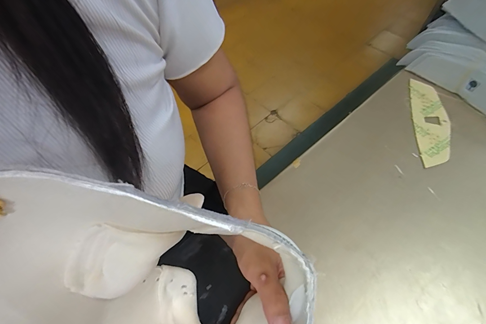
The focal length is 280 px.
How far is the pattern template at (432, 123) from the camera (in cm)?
45.7
